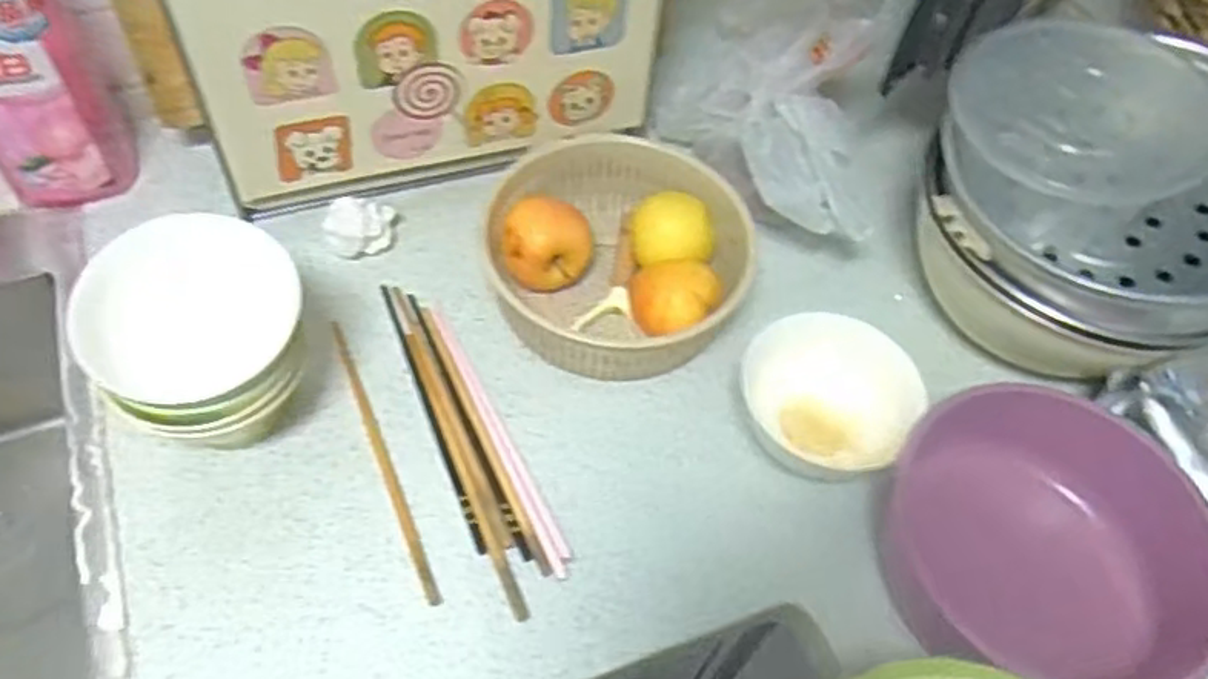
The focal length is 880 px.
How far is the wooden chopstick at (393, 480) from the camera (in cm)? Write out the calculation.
Opposite edges: (334, 321), (436, 605)
Physical span ~ 21.3 cm
Span in the image = sqrt((436 - 334)**2 + (605 - 321)**2) = 302 px
Distance from the camera = focal length * physical span / span in the image = 880 * 21.3 / 302 = 62.1 cm
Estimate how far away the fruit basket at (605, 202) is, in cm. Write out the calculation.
Opposite edges: (484, 257), (756, 257)
Physical span ~ 21.6 cm
Span in the image = 756 - 484 = 272 px
Distance from the camera = focal length * physical span / span in the image = 880 * 21.6 / 272 = 69.9 cm
